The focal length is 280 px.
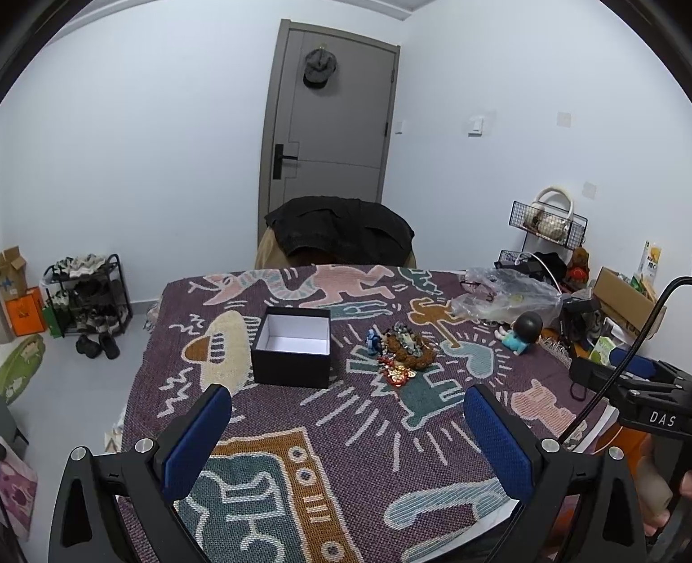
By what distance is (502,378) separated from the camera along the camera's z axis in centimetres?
39.9

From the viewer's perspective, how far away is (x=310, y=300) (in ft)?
1.92

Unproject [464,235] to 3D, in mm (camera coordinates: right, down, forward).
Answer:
(591, -240, 1287)

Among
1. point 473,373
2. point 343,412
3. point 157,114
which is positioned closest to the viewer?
point 343,412

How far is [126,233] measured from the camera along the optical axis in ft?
4.57

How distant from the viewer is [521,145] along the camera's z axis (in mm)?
886

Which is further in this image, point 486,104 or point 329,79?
point 329,79

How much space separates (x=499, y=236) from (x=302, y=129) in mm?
1339

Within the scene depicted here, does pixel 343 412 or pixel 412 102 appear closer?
pixel 343 412

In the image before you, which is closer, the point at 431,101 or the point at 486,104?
the point at 486,104

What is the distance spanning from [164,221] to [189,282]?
1.31 meters

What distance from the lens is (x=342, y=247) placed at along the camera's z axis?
0.89 metres

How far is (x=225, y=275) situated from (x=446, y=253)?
1170mm

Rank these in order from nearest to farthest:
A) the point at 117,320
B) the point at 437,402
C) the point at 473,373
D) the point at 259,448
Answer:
the point at 259,448 < the point at 437,402 < the point at 473,373 < the point at 117,320

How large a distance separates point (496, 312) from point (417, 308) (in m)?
0.18

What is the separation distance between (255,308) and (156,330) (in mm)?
205

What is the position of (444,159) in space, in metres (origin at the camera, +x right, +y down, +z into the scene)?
(0.535, -0.679, 1.352)

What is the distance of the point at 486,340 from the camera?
0.51 metres

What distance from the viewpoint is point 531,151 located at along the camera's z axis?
2.784ft

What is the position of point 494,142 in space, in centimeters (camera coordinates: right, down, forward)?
(67.3, -64.8, 101.8)

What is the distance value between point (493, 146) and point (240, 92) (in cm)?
147.0

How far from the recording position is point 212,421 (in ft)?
0.28

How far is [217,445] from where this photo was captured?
0.803 ft
